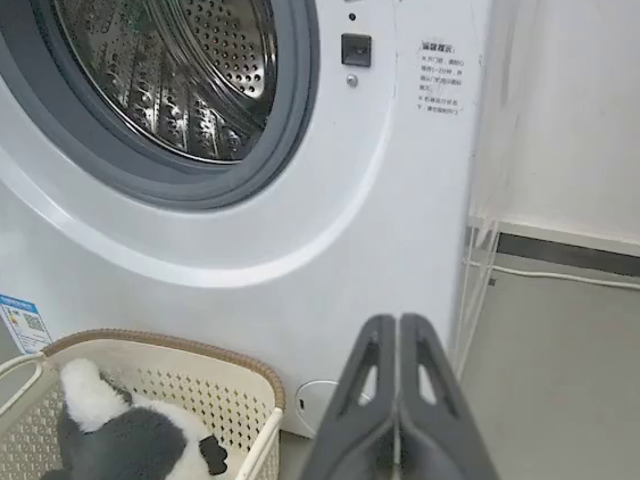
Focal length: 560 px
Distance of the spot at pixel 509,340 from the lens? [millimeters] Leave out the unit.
841

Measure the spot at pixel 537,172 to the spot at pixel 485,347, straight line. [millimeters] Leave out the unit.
317

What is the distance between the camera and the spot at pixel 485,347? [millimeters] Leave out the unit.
830

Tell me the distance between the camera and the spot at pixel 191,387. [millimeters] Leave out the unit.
664

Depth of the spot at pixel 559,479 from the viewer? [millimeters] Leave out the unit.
627

